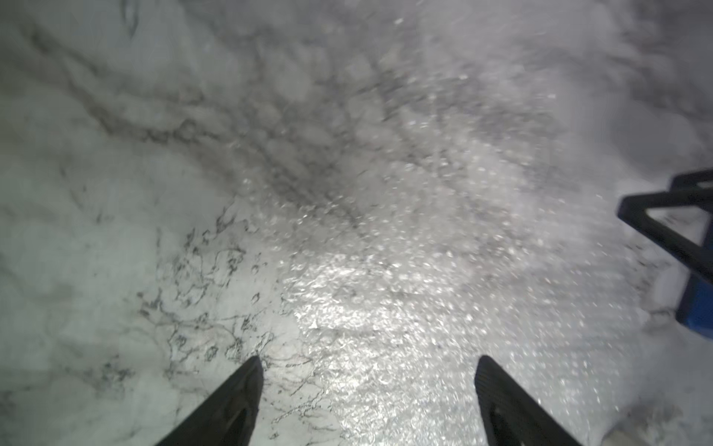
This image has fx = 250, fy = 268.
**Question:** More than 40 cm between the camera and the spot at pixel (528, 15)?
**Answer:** No.

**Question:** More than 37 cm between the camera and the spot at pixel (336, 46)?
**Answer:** No.

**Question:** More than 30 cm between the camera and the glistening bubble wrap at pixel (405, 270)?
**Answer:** No.

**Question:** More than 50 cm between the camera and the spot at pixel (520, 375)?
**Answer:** No.

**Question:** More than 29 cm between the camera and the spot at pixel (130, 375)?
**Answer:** No.

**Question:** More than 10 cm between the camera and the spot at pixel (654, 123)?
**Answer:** Yes.

